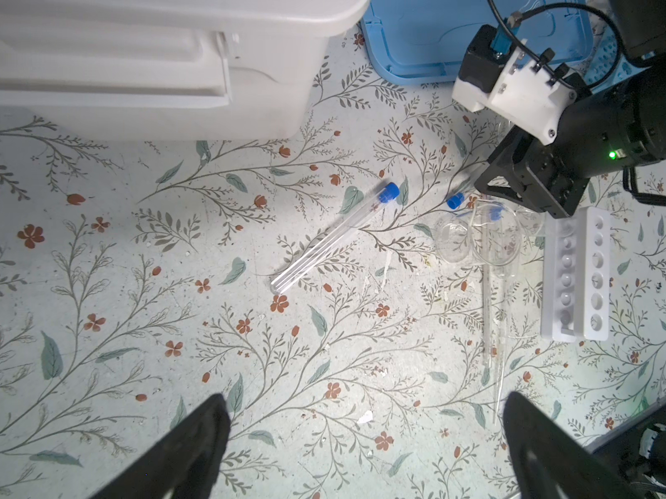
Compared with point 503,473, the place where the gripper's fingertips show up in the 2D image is higher.
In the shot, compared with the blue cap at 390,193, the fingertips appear lower.
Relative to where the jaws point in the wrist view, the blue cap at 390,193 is 0.005 metres up.
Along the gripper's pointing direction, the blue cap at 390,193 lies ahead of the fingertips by 0.226 metres.
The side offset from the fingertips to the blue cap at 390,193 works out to 0.031 metres to the right.
